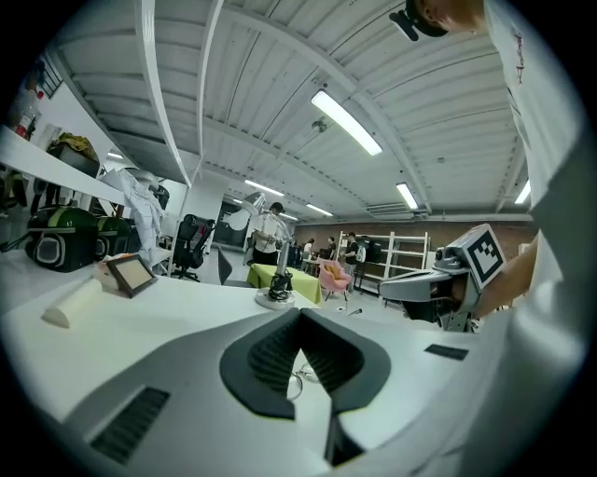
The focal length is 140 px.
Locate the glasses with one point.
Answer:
(296, 380)

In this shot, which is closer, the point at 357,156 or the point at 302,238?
the point at 357,156

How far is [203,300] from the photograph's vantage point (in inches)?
14.01

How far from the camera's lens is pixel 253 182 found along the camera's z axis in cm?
366.7

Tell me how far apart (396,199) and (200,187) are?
20.477 feet

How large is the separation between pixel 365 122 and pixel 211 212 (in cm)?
498.1

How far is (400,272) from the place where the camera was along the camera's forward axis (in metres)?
3.633

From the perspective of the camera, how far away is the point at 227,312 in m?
0.338

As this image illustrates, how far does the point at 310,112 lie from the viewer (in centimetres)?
167.5

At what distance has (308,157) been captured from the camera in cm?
282.2

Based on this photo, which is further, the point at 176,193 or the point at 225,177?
the point at 225,177

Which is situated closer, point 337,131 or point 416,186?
point 337,131

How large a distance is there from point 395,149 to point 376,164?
78.8 cm

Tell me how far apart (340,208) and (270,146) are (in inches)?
132.94

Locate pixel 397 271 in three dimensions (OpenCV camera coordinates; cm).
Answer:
(306.5, 110.2, 370.5)

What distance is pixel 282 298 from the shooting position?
478 mm

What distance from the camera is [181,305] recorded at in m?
0.287

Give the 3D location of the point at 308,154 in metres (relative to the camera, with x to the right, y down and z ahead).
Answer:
(0.225, -1.709, 2.698)
